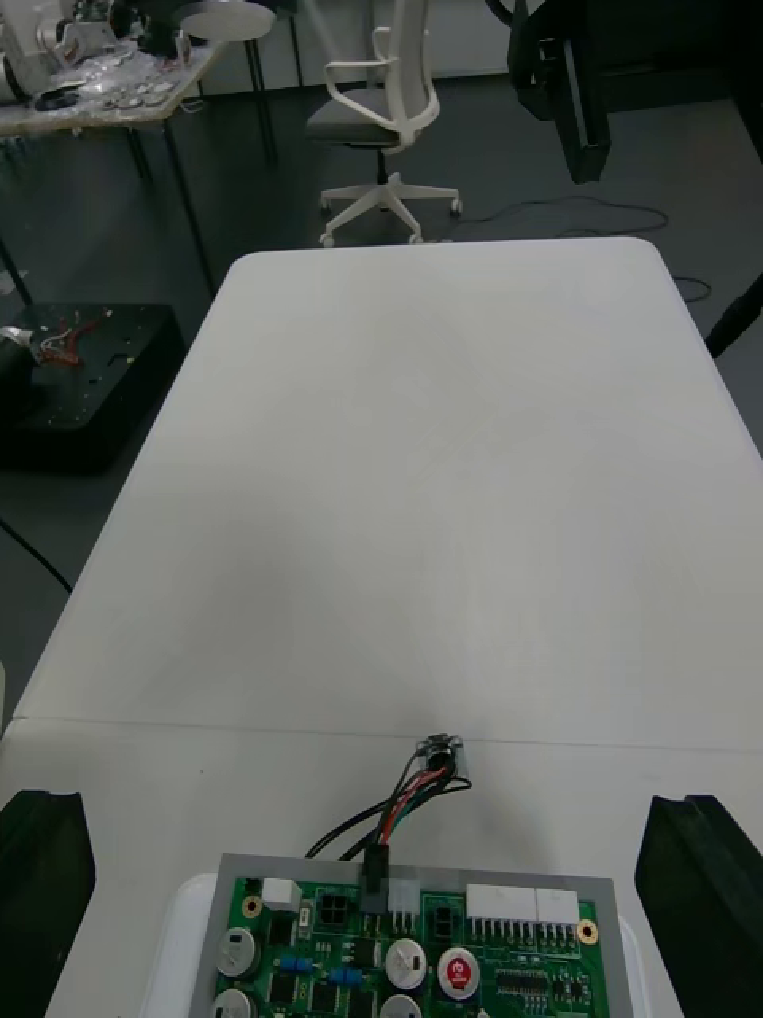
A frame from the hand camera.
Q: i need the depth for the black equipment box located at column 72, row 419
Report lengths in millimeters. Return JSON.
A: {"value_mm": 1791}
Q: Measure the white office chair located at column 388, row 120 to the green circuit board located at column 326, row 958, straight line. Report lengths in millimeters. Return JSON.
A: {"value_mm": 2661}
